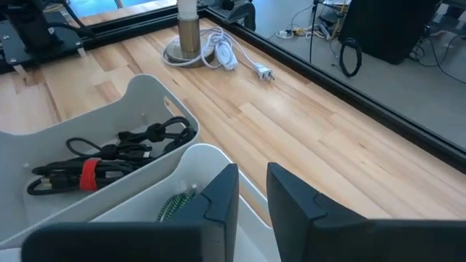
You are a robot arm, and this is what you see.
- By how much, and which way, is the white bin @ 34,149 off to the side of the gripper (centimetres)?
- 23.2cm left
- Compute the distance along the gripper's forward axis from the finger tips to the white bin @ 34,149. Report lengths in centimetres.
- 14.4cm
